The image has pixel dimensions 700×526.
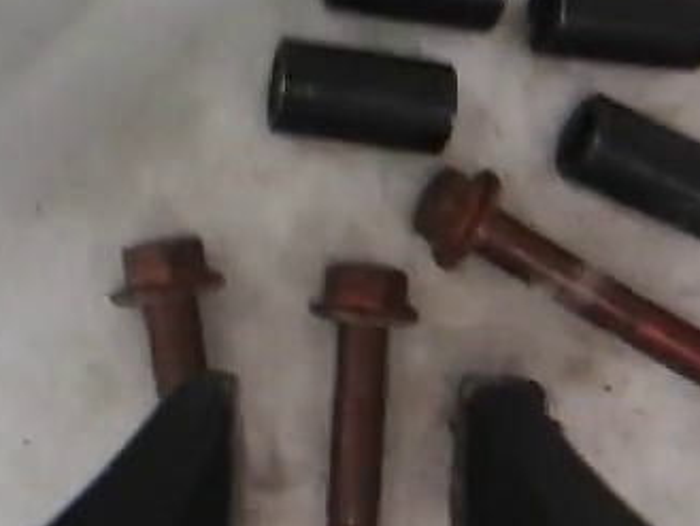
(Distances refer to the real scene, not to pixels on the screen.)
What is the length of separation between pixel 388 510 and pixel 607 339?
5.5cm

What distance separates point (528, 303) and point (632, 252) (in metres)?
0.03

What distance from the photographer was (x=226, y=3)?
19.8cm

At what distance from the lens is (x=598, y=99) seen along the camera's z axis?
0.20m

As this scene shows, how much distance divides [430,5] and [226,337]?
0.239 feet

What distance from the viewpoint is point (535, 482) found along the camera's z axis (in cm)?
9.2

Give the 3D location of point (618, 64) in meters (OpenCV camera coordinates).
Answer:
(0.053, -0.039, 0.206)

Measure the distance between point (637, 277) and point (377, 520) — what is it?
0.07m

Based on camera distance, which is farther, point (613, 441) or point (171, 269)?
point (613, 441)

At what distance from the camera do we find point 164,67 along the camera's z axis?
0.20m

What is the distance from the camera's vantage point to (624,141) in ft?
0.65

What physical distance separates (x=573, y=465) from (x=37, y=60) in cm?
13.4

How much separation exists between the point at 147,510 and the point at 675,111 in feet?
0.53

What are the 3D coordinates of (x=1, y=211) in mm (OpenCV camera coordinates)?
(-63, -9, 189)

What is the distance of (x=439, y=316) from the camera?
20.7cm

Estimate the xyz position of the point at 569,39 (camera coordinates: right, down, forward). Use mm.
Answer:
(42, -43, 198)

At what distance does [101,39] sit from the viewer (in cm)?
19.3

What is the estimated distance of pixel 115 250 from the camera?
194 mm

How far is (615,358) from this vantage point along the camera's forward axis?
21.4 cm

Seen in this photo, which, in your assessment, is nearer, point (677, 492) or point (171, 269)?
point (171, 269)
